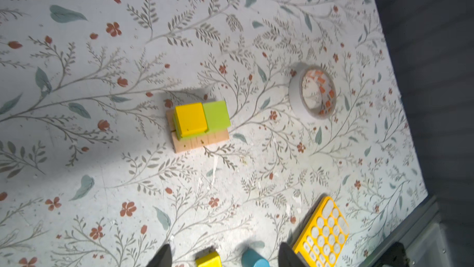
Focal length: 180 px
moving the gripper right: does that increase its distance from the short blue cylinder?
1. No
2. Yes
1.
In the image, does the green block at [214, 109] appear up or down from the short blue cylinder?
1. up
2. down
1.
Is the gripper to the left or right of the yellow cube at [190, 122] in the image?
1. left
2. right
2.
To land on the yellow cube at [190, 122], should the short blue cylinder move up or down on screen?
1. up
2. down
1.
